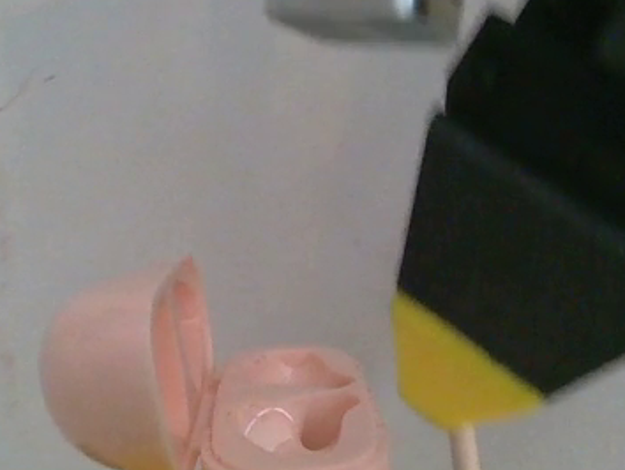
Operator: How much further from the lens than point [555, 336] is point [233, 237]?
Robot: Around 18.1 centimetres
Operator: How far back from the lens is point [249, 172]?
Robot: Around 34.3 centimetres
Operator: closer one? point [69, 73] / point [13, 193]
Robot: Point [13, 193]
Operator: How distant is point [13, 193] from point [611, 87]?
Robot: Around 26.0 centimetres
